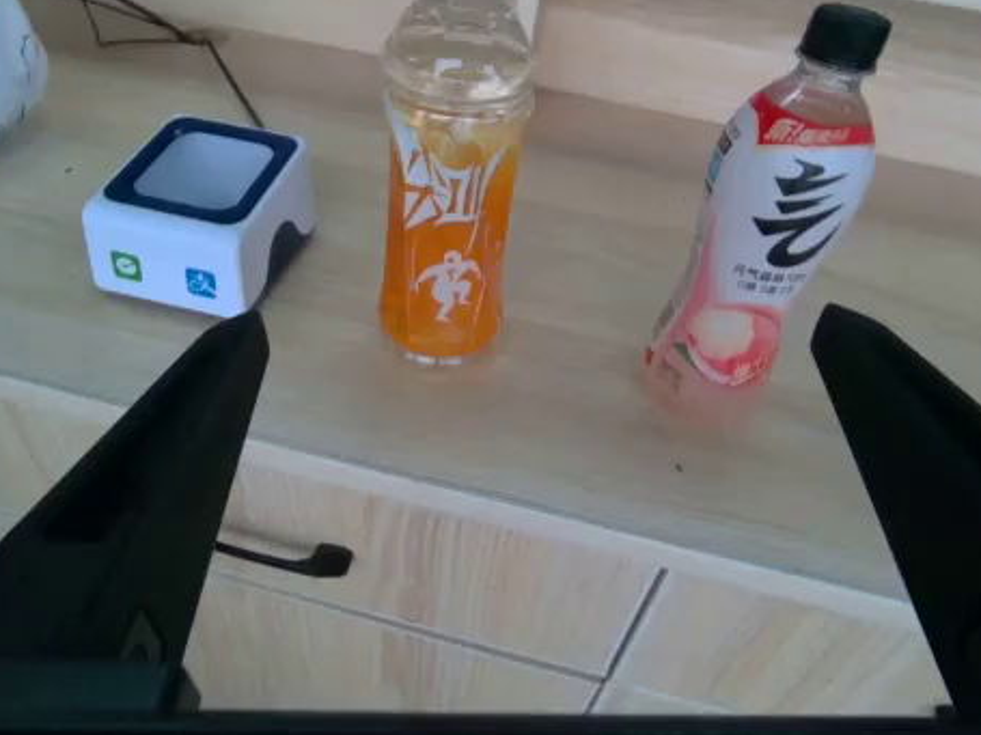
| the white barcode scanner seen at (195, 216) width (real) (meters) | 0.12 |
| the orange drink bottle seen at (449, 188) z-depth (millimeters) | 313 |
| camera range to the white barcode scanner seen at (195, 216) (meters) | 0.38 |
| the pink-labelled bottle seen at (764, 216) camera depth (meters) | 0.28 |
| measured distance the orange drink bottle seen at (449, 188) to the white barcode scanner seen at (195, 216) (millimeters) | 157 |
